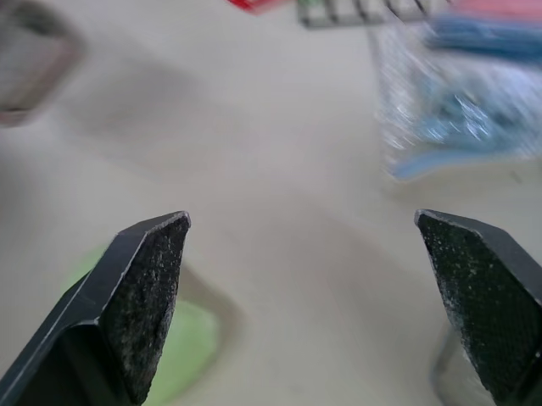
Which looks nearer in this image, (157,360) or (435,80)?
(157,360)

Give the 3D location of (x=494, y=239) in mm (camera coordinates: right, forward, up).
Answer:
(48, 71, -8)

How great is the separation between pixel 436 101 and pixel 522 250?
0.656 feet

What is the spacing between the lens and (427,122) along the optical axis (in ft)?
0.742

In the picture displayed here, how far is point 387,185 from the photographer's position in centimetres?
20.0

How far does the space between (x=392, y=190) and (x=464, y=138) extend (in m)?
0.054

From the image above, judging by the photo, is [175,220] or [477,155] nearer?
[175,220]

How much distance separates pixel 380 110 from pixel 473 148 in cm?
6.9

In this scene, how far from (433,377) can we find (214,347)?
3.85 inches

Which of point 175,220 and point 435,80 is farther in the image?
point 435,80

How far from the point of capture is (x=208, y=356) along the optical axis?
0.523ft

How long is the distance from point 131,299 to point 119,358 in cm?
1.0

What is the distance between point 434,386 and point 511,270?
0.093m

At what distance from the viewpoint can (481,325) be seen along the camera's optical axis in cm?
7.0

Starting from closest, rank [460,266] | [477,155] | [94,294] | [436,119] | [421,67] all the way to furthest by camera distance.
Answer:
[94,294] → [460,266] → [477,155] → [436,119] → [421,67]

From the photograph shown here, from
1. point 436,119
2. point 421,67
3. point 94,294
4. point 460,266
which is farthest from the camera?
point 421,67

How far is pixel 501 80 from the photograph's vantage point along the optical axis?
201 millimetres

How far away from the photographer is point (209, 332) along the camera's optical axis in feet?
0.545

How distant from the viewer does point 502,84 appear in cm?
20.0

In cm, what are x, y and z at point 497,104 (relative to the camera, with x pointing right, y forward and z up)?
(13.5, 19.5, 5.9)

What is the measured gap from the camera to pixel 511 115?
18.9 cm

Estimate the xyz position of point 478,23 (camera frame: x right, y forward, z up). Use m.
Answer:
(0.169, 0.267, 0.146)

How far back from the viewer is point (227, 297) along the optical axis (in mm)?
176
